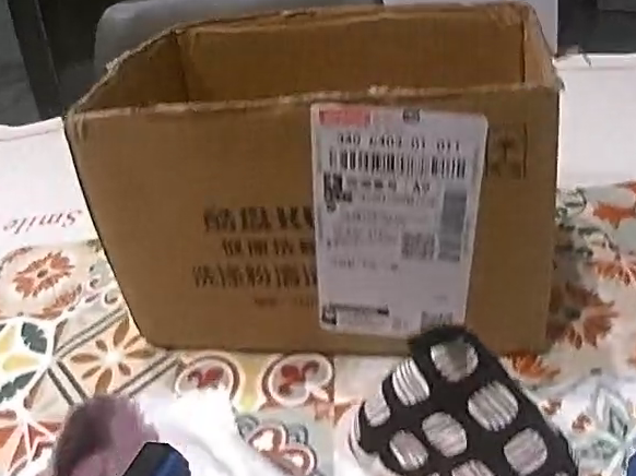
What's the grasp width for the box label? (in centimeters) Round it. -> 7
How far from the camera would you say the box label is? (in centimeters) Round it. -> 28
